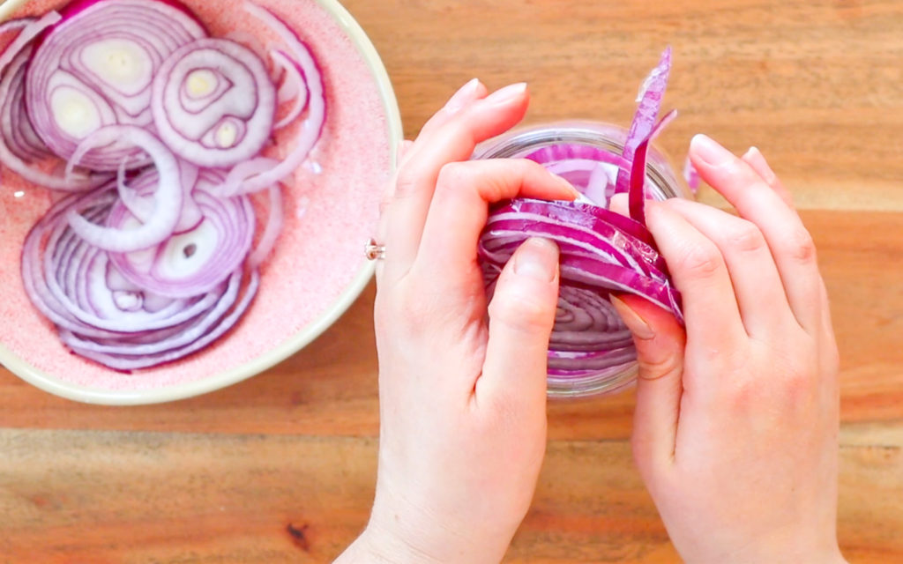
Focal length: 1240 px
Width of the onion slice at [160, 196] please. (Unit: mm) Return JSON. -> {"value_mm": 45}
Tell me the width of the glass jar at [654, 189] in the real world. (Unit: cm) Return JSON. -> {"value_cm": 9.2}
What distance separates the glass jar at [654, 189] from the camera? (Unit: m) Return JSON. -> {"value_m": 0.411}
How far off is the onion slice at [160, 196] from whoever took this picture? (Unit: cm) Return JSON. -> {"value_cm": 47.6}
